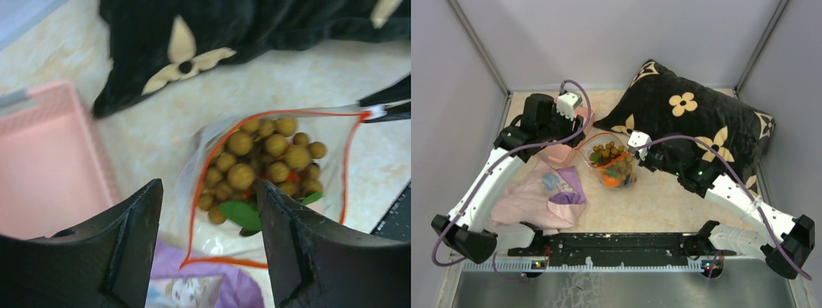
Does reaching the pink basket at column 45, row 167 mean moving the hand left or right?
Left

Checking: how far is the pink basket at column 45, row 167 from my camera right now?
Roughly 417 mm

